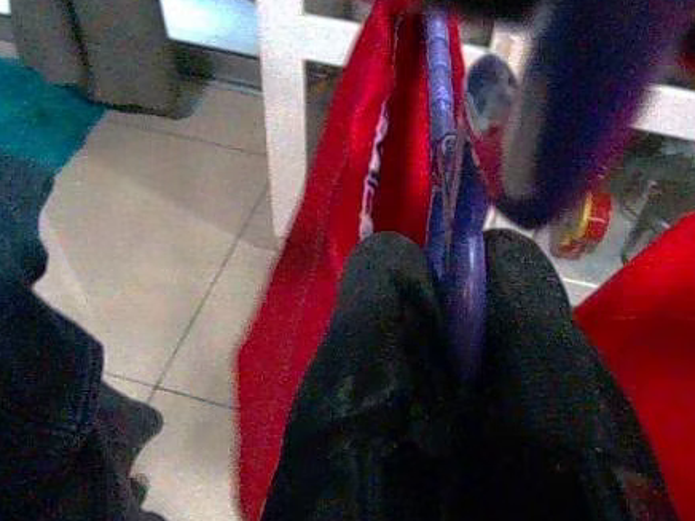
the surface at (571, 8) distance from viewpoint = 61 millimeters
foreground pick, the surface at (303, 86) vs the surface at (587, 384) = The surface at (587, 384)
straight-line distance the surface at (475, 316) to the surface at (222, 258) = 1132 millimeters
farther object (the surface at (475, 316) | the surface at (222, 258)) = The surface at (222, 258)
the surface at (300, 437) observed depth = 63 millimeters
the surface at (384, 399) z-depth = 62 millimeters
